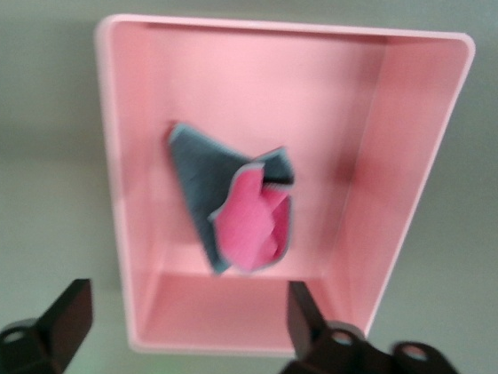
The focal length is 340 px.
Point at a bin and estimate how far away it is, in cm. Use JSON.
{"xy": [144, 331], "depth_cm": 36.7}
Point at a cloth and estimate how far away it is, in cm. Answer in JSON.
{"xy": [236, 209], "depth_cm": 32.4}
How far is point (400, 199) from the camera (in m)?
0.291
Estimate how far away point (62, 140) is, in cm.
35.7
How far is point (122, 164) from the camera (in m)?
0.267
